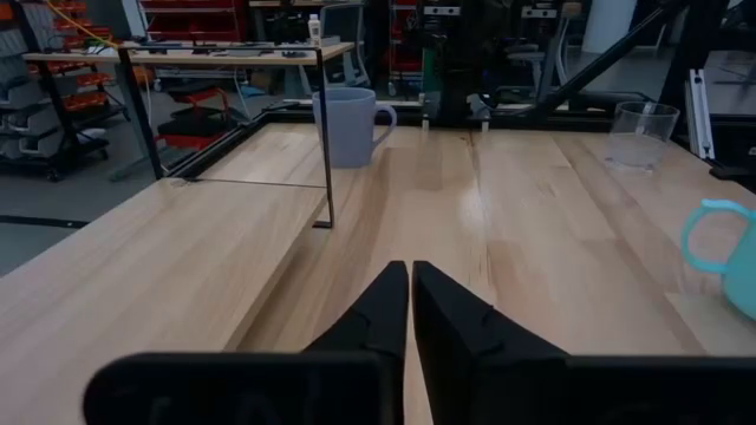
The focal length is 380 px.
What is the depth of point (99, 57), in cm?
218.1
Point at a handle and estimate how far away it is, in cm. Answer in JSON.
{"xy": [712, 206], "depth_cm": 29.1}
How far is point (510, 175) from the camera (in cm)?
52.8
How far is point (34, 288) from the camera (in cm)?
26.1
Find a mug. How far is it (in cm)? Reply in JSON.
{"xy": [350, 122], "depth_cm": 51.0}
